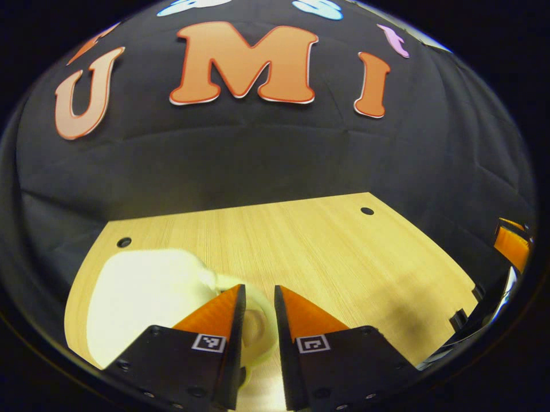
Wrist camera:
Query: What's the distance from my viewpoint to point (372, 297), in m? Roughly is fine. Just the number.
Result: 0.31
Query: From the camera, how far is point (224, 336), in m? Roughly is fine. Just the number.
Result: 0.07
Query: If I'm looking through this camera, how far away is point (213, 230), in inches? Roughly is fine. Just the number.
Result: 20
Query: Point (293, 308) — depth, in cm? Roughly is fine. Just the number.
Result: 10
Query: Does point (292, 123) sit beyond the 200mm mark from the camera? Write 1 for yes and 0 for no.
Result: 1
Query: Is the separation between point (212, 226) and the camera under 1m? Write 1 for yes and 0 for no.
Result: 1
